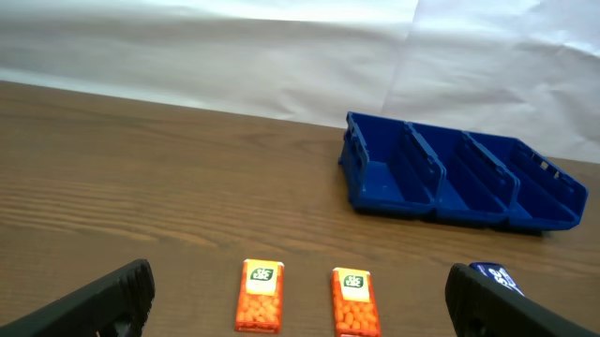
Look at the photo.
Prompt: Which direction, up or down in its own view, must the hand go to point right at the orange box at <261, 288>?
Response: Down from the camera's view.

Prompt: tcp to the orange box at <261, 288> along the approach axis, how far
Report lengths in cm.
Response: 12cm more.

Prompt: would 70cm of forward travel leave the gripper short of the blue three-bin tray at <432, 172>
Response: Nope

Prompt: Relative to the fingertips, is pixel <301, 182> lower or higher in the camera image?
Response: In the camera image, pixel <301, 182> appears higher than the fingertips.

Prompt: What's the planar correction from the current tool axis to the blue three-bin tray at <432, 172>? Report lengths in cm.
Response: Go 16cm to the right and 10cm down.

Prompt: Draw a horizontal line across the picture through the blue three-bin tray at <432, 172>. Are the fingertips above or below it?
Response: The fingertips appear below the blue three-bin tray at <432, 172> in the picture.

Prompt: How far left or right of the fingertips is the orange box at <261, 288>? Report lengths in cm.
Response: From here, 4cm to the left.

